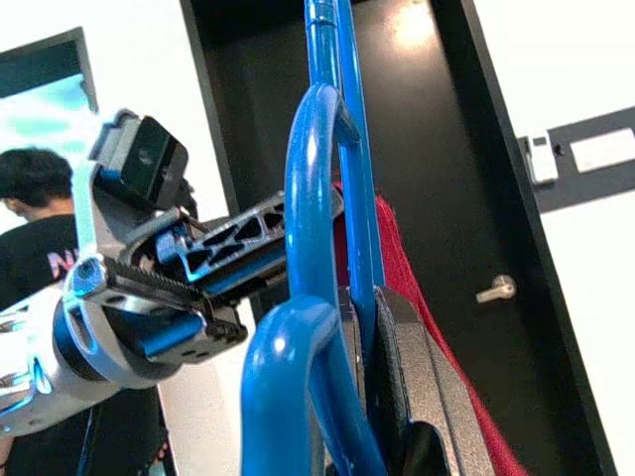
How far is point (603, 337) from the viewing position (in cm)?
101.4

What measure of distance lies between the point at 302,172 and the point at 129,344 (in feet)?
0.430

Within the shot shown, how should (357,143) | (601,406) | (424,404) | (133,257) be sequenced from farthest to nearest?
1. (601,406)
2. (133,257)
3. (357,143)
4. (424,404)

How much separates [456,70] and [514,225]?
47.8cm

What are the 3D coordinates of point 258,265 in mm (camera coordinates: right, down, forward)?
(-23, 12, 153)

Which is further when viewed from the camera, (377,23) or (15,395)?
(377,23)

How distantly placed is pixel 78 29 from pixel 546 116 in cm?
150.7

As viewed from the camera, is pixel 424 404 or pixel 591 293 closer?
pixel 424 404

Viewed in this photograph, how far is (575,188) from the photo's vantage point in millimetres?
1033

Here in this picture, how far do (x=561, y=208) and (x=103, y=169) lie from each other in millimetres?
1123

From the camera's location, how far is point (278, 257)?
15.2cm

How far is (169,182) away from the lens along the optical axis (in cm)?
20.4

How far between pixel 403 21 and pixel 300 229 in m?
1.335

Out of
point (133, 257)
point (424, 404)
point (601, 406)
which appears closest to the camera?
point (424, 404)

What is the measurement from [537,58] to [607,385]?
2.868 ft

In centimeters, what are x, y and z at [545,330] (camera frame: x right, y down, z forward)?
(61.0, 26.3, 107.5)

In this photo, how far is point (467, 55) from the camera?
111.8 cm

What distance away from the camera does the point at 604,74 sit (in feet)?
3.491

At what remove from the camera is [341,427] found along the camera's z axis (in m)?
0.063

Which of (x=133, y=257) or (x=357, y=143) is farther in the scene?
(x=133, y=257)

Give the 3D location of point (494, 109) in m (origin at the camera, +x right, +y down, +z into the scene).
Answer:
(0.470, -0.327, 1.065)

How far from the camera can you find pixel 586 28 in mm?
1082

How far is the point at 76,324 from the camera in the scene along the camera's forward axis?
162mm
